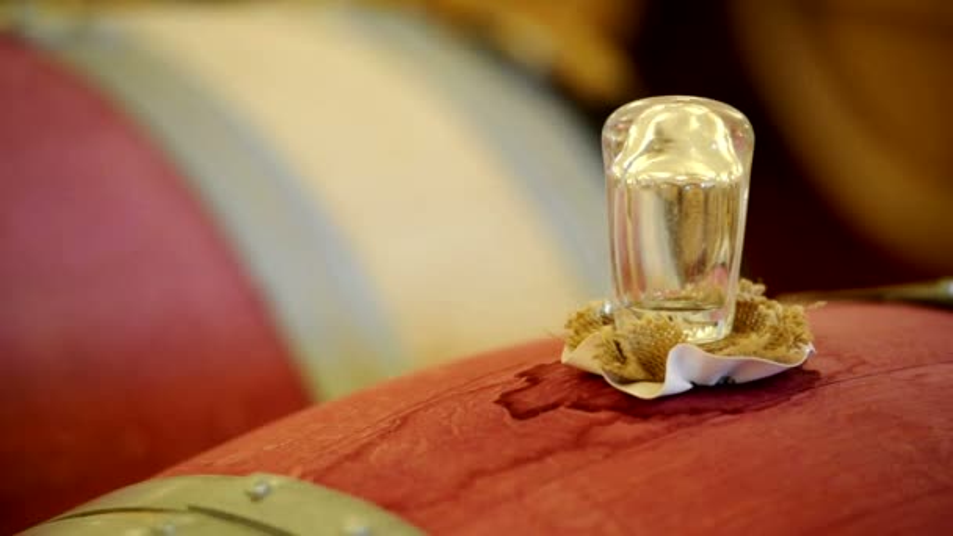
End to end, the burlap cloth spans about 8.9cm.
The estimated length of the transparent glass plug is 9.0cm.
The camera sees the burlap cloth at a depth of 75.1cm.
The physical width of the transparent glass plug comes out to 5.1cm.
